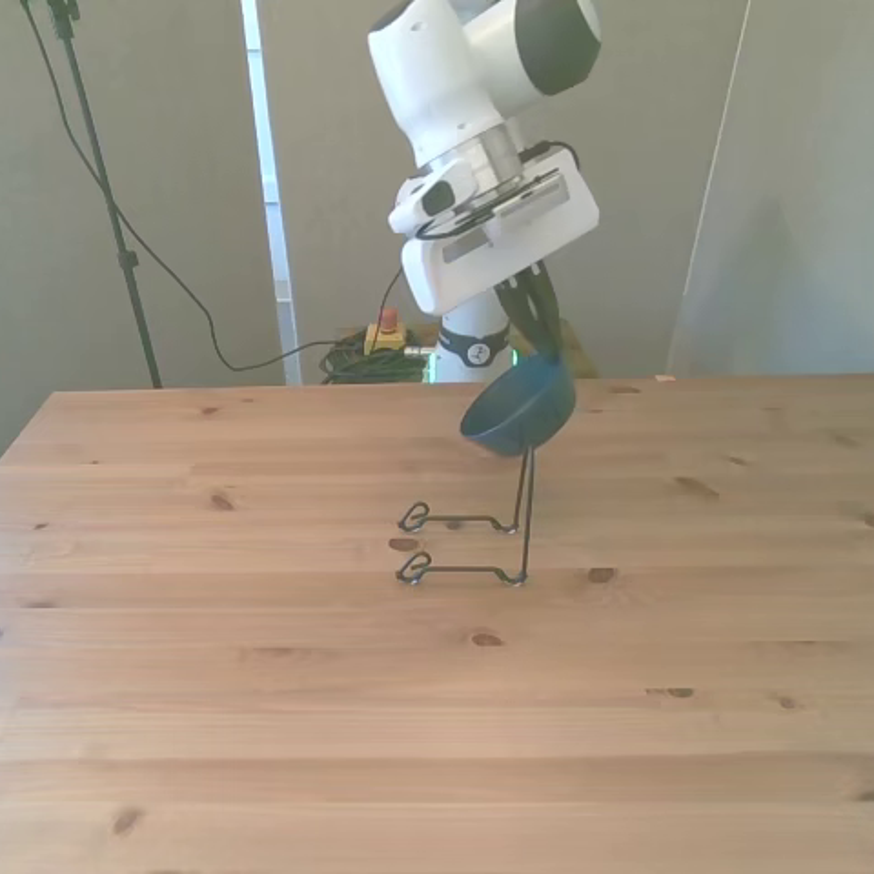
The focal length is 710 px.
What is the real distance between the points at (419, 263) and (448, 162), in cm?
8.9
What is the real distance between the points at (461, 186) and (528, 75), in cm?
12.9
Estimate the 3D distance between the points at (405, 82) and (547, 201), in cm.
17.1
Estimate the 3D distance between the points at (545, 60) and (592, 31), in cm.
5.0
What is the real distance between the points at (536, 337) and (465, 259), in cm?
10.8
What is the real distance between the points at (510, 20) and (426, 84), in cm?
11.0
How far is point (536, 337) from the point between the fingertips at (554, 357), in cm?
3.3
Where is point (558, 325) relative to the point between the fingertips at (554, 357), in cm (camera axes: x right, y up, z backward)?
0.0, 3.0, 1.6
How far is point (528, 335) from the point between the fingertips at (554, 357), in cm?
3.5
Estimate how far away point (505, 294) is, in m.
0.68
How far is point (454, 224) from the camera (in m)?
0.63
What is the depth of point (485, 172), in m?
0.62
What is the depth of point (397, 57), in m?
0.60
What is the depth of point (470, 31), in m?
0.66
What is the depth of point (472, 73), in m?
0.61
